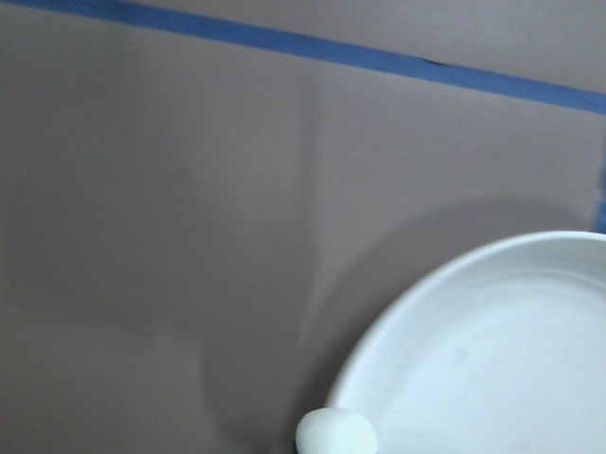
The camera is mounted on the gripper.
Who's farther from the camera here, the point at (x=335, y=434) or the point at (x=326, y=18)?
the point at (x=326, y=18)
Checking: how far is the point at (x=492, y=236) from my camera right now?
approx. 20.7 centimeters
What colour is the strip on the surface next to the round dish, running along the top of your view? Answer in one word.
Blue
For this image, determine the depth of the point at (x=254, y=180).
approx. 19.5 centimeters
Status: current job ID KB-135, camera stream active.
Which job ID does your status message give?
The job ID is KB-135.
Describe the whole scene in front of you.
A round white dish, only partly in view, sits at the lower right on a plain greyish-brown surface. A strip of blue tape runs across the top, and soft shadows fall on the surface around the dish. A pale, rounded tip pokes in at the bottom edge, probably part of my gripper.
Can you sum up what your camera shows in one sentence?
My camera shows a slightly blurry close view of part of a round white dish on a greyish-brown surface marked with blue tape.
